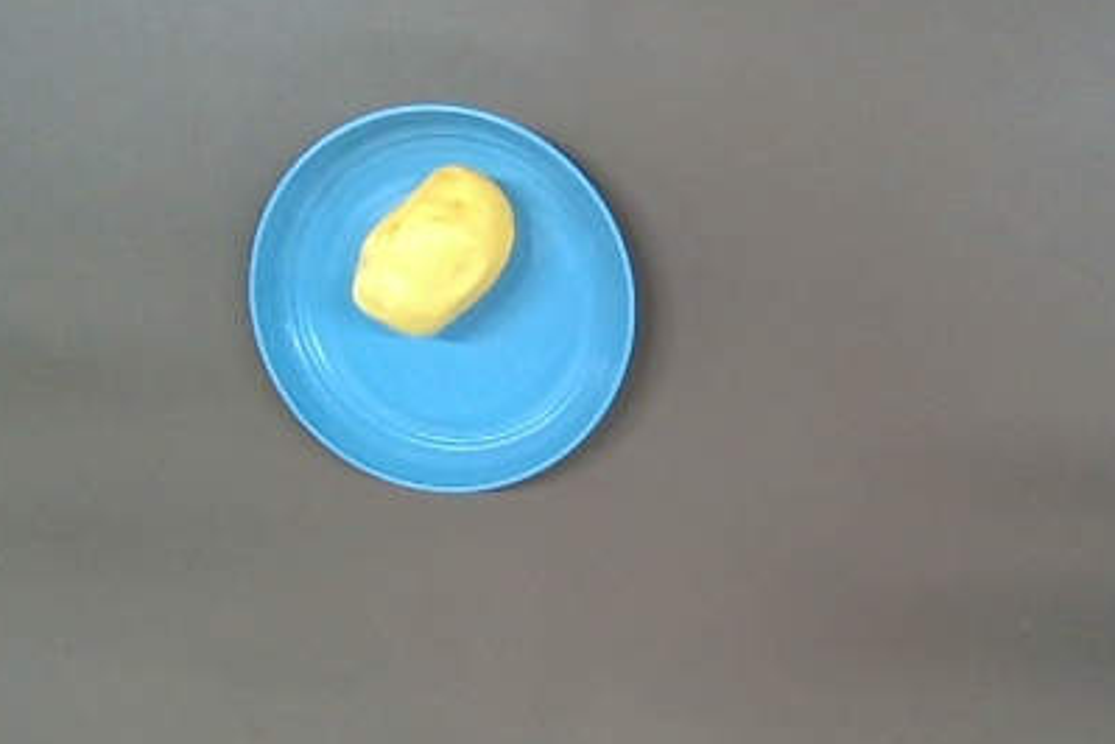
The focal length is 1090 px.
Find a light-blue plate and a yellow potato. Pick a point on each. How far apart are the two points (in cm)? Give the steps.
Light-blue plate: pixel (482, 406), depth ≈ 58.8 cm
Yellow potato: pixel (437, 253), depth ≈ 52.4 cm
Gap in the image plane ≈ 7.3 cm
Depth gap = 58.8 − 52.4 = 6.4 cm
Distance = √(gap in the image plane² + depth gap²) = √(7.3² + 6.4²) = 9.7 cm
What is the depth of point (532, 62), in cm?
55.0
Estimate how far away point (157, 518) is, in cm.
61.4
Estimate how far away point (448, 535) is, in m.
0.614
